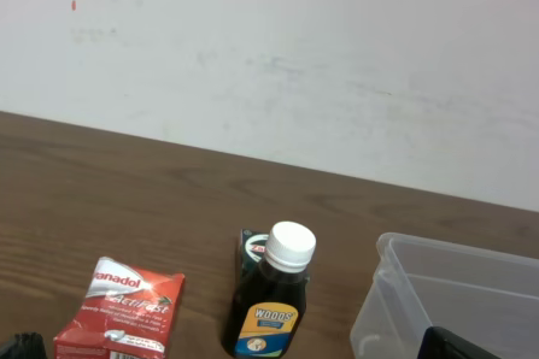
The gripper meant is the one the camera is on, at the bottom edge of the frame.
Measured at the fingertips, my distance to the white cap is 6.1 inches.
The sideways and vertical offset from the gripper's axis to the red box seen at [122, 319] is 2.6 inches left and 4.1 inches down.
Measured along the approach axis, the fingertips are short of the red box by 5.1 inches.
